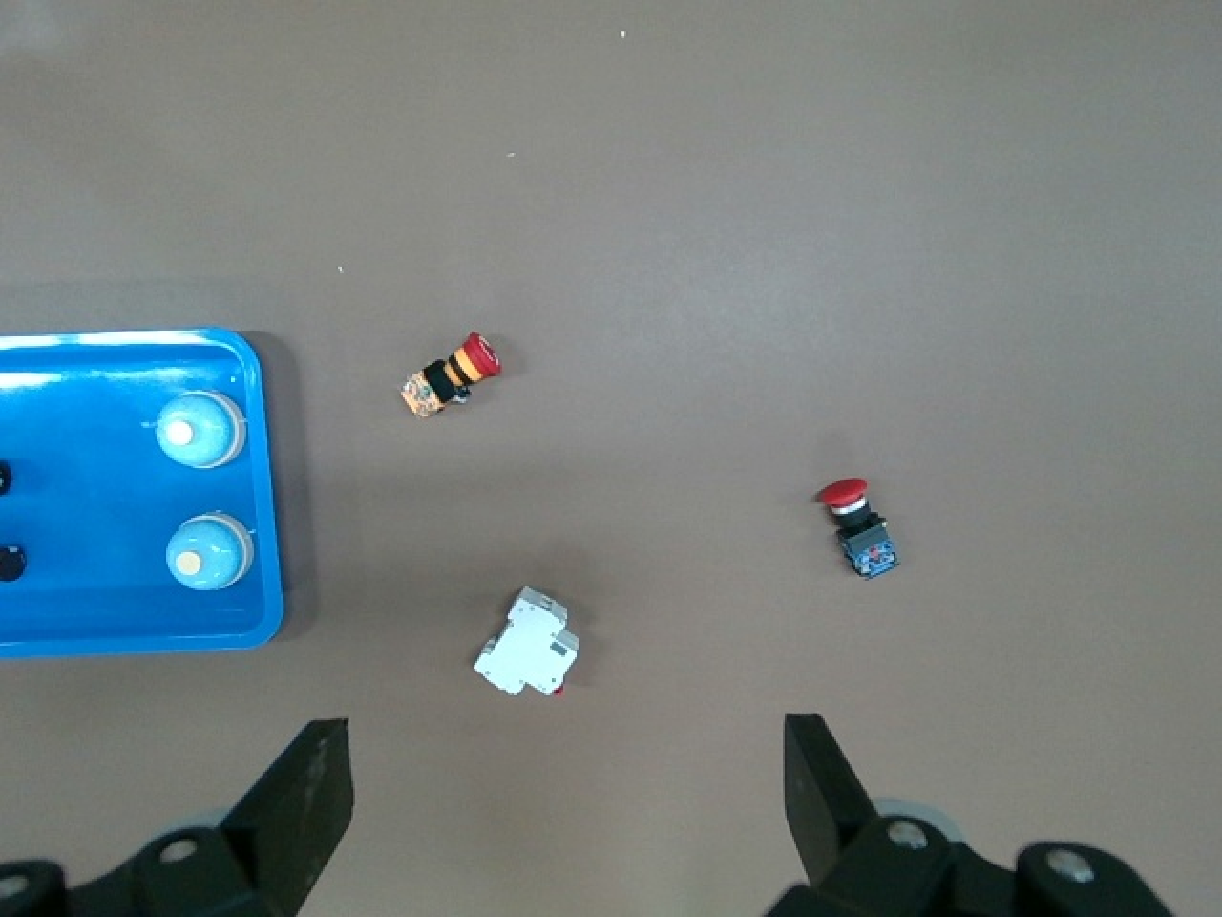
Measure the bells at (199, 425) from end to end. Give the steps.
Actual size ≈ 5.9 cm
Opposite edges: (199, 392), (199, 467)
Size in pixels = 467 - 392 = 75 px
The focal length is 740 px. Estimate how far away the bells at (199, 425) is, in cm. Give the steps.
Depth = focal length × actual size / size in pixels = 740 × 5.9 / 75 = 58.2 cm
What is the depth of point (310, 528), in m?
0.63
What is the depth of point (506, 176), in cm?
59.2
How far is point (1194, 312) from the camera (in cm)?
60.3
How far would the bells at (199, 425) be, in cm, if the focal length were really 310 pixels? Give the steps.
Depth = focal length × actual size / size in pixels = 310 × 5.9 / 75 = 24.4 cm
